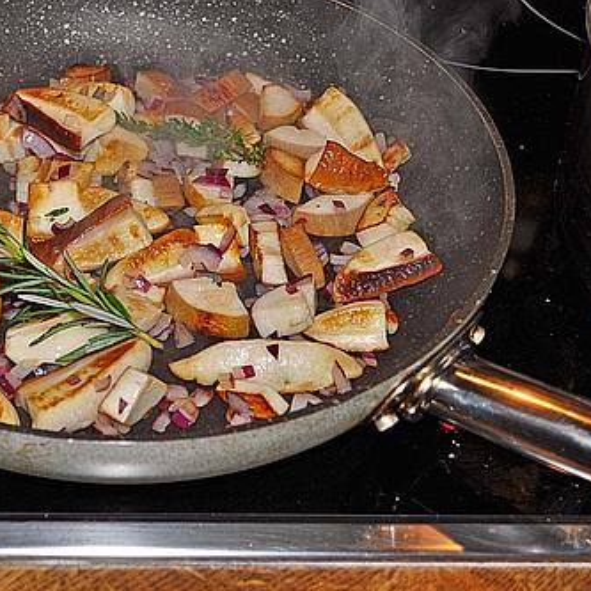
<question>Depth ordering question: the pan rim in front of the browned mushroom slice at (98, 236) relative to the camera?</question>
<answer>Yes</answer>
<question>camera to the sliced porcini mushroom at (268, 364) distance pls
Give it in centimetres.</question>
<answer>72.3cm</answer>
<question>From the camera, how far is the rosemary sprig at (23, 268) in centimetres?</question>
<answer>75.4cm</answer>
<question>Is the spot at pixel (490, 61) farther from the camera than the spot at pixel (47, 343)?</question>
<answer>Yes</answer>
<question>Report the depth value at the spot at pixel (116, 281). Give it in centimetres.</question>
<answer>76.8cm</answer>
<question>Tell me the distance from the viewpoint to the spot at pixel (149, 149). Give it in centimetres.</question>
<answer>83.6cm</answer>
